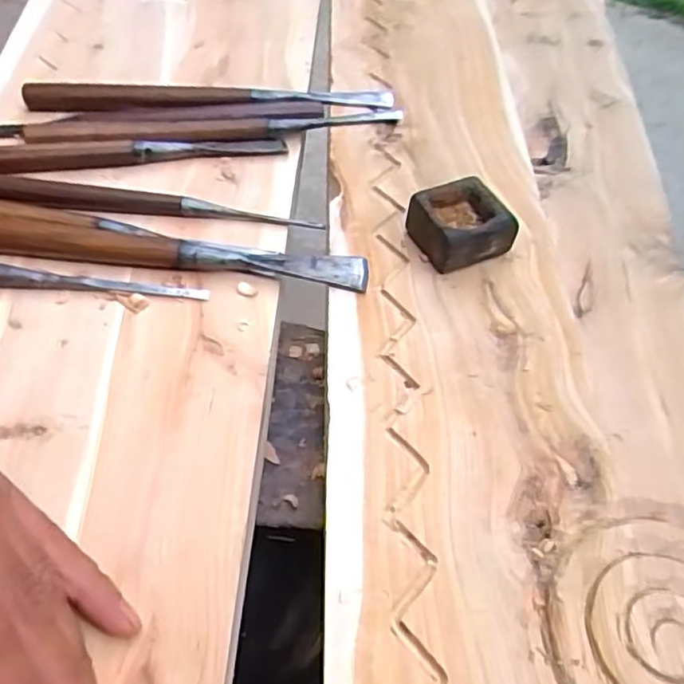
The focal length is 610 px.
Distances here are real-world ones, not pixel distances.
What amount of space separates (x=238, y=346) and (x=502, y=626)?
183 millimetres

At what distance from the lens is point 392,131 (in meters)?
0.440

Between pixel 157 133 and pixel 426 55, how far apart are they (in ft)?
0.813

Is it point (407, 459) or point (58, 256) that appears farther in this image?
point (58, 256)

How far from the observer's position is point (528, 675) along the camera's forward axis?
0.770ft

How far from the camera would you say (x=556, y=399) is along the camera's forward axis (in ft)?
1.017

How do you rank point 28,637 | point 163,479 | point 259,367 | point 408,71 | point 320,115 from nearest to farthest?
1. point 28,637
2. point 163,479
3. point 259,367
4. point 320,115
5. point 408,71

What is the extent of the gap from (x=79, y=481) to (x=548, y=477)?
0.215 metres

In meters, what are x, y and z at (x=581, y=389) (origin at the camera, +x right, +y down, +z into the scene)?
(0.123, 0.024, 0.314)

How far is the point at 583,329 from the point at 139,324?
9.60 inches

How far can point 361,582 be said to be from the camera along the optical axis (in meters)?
0.251

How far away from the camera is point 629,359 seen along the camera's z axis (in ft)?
1.073

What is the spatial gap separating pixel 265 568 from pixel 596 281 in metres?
0.254

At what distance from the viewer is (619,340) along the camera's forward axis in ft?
1.099

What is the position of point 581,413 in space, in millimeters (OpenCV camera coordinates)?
(120, 36, 306)

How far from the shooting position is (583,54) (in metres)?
0.525

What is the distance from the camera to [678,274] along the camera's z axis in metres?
0.366

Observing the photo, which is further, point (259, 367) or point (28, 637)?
point (259, 367)

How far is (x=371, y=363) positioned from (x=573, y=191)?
202 mm

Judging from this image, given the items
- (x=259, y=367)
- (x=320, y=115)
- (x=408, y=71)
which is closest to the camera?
(x=259, y=367)

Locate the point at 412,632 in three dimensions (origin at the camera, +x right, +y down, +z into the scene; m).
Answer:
(0.028, 0.115, 0.241)

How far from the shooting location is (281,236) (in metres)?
0.388

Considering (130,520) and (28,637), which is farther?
(130,520)
